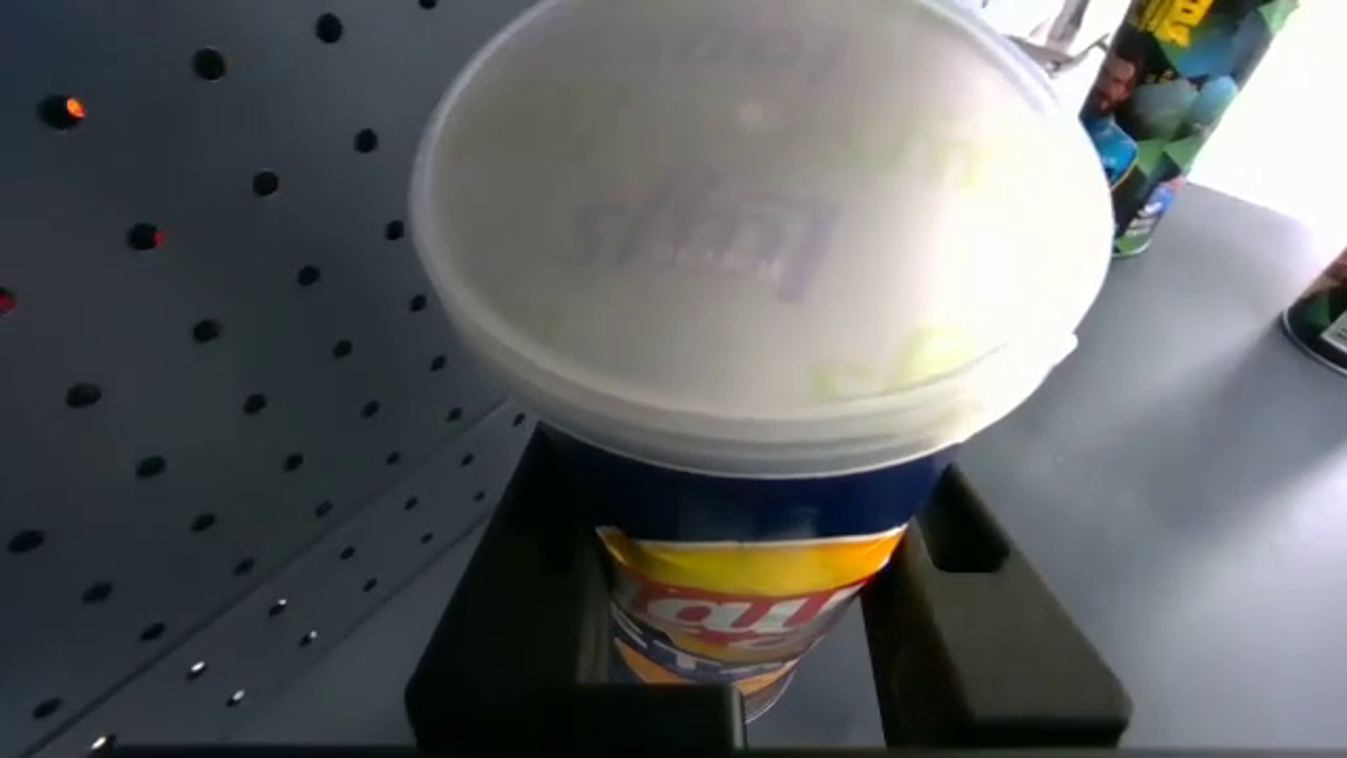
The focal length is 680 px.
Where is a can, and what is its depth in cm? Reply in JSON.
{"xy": [1190, 43], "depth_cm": 31.2}
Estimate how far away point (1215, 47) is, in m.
0.310
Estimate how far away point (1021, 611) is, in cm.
7.3
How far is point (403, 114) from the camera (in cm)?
16.5
